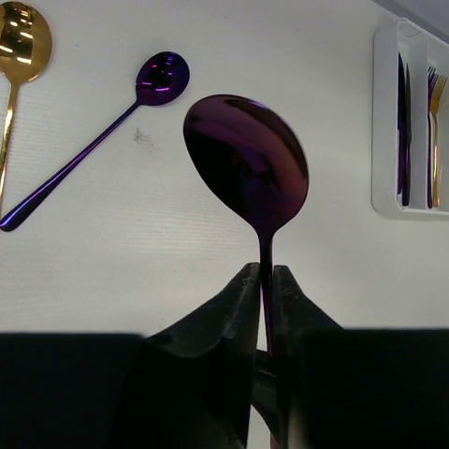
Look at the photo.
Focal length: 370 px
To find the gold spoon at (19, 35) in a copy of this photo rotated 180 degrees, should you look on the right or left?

Right.

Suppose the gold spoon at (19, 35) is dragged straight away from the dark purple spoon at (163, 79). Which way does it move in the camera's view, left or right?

Left.

